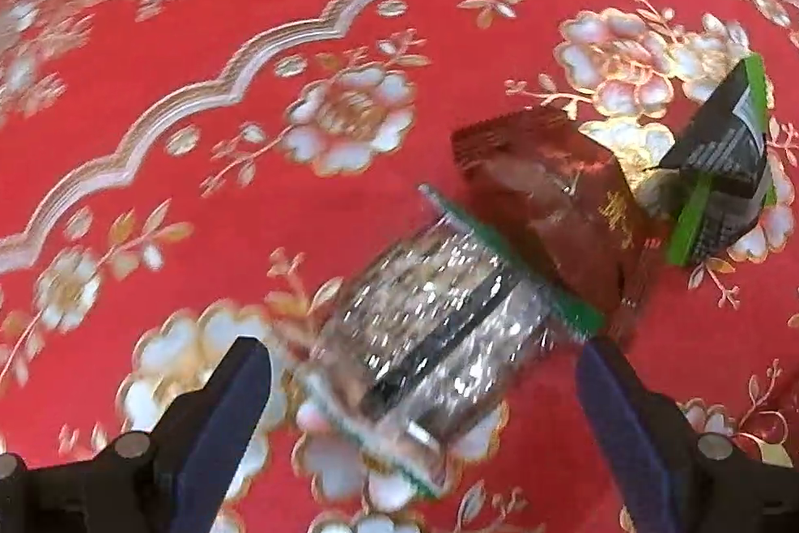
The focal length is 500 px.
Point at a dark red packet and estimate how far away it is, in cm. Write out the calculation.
Position in the image: (560, 203)
Opposite edges: (515, 254), (611, 154)
Apparent size = sqrt((611 - 515)^2 + (254 - 154)^2) = 139 px
Actual size: about 3.9 cm
Distance = focal length * actual size / apparent size = 500 * 3.9 / 139 = 14.0 cm
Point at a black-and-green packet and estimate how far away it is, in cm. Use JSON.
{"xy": [719, 165], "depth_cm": 13.0}
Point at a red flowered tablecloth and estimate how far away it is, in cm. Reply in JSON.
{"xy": [105, 107], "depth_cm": 16.8}
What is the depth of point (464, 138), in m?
0.14
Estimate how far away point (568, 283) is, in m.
0.13
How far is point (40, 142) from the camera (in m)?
0.16
